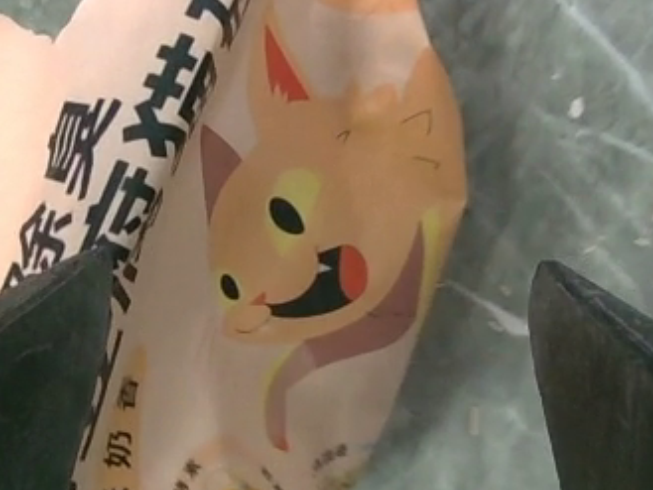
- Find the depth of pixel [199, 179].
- about 19.8 centimetres
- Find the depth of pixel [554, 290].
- about 13.3 centimetres
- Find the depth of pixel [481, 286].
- about 30.2 centimetres
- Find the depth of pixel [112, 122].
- about 16.7 centimetres
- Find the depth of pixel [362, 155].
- about 23.4 centimetres
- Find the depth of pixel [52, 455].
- about 12.6 centimetres
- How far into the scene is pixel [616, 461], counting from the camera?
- about 10.4 centimetres
